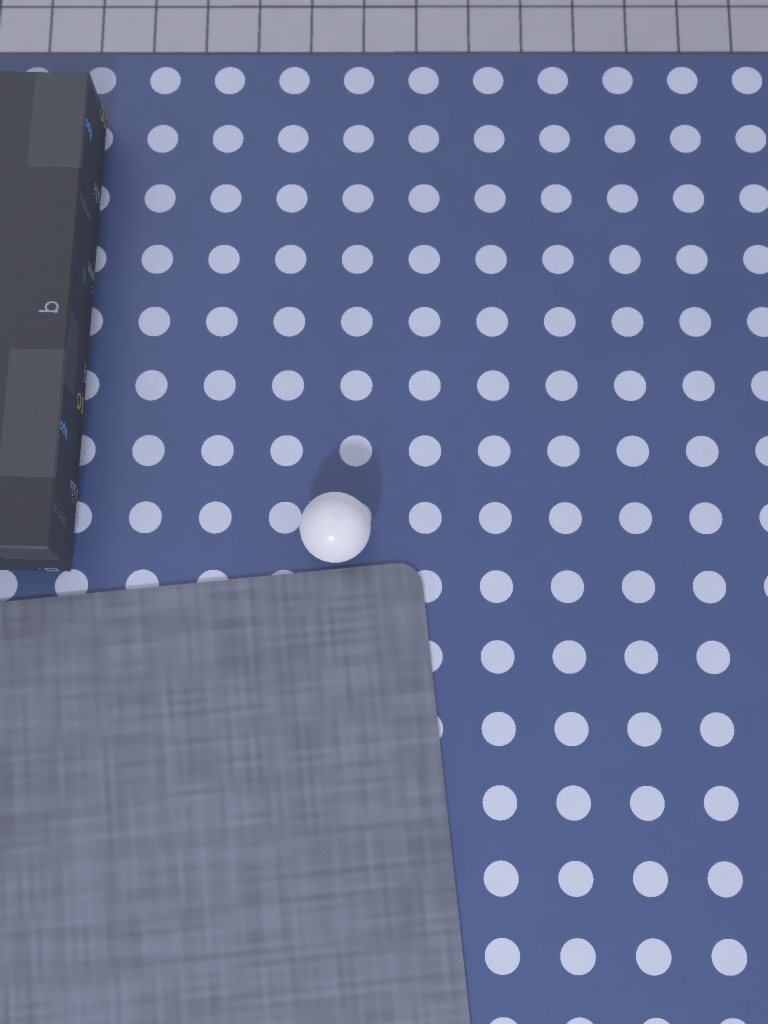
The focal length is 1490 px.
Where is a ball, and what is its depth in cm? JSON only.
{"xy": [335, 527], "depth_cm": 51.6}
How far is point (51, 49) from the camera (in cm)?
132.8
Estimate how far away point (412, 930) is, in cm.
50.3
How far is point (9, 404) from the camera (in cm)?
51.6
